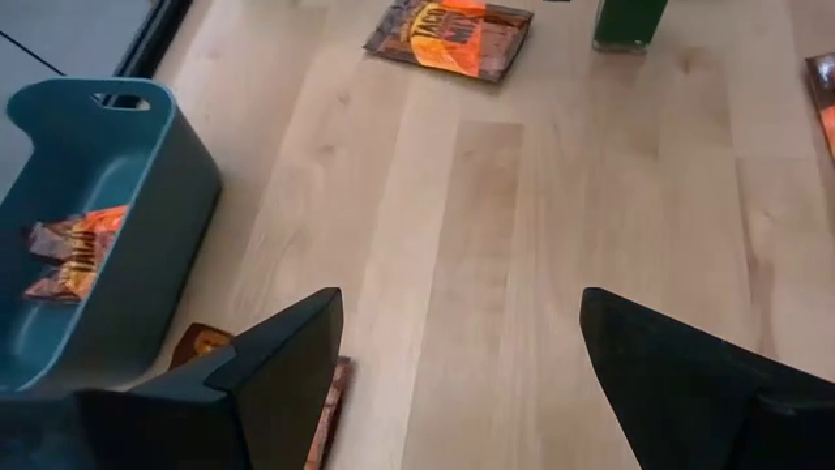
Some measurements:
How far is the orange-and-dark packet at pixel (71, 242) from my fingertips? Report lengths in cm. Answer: about 33.6 centimeters
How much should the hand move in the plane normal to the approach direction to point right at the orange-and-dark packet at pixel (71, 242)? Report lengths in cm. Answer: left 27.0 centimeters, down 5.3 centimeters
